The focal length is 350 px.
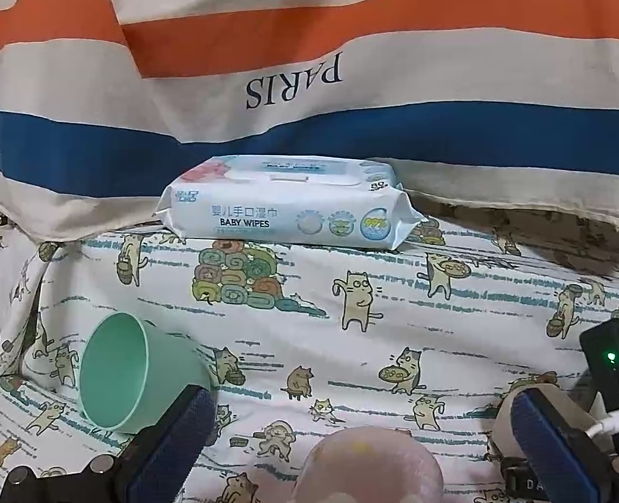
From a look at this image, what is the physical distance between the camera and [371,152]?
34.5 cm

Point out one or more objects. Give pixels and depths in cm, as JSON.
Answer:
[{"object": "big striped cloth", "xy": [362, 46], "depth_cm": 30.3}, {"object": "bench", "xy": [477, 305], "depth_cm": 27.0}]

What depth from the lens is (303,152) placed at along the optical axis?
1.195 feet

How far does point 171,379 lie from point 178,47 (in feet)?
0.967

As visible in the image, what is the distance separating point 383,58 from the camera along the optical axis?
0.985 ft

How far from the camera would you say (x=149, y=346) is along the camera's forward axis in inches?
8.70

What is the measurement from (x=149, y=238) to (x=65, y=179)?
0.348ft

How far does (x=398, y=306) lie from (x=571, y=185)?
209 millimetres

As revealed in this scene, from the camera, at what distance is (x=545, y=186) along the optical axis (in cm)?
28.8

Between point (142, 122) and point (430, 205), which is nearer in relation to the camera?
point (142, 122)

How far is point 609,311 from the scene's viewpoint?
25.6cm

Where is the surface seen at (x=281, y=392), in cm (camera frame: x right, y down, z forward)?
(-2.9, 13.1, 31.2)

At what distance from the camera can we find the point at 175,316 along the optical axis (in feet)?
0.942

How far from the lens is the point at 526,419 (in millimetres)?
79

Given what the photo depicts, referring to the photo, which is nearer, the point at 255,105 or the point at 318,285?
the point at 318,285

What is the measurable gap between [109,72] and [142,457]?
317 mm

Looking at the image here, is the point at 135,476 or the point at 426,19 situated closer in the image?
the point at 135,476

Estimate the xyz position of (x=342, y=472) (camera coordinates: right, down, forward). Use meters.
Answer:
(0.013, 0.102, 0.141)
